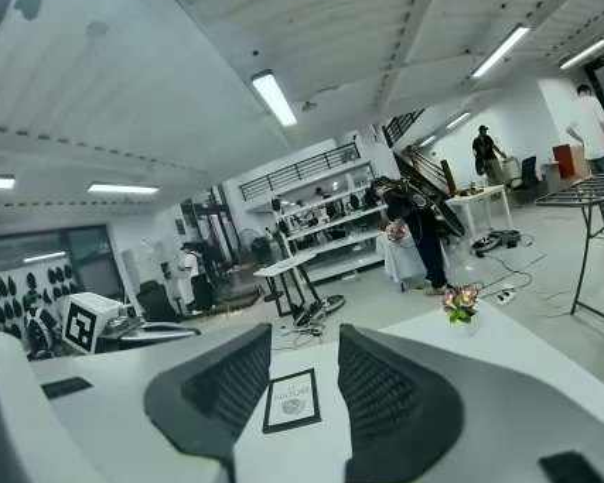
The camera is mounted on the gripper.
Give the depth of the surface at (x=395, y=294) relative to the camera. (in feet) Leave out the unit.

8.3

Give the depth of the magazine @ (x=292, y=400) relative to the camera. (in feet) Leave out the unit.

1.8

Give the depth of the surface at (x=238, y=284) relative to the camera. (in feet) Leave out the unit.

15.4

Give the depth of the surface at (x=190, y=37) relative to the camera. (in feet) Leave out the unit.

3.3

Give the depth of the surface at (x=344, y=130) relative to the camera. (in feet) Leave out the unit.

12.6

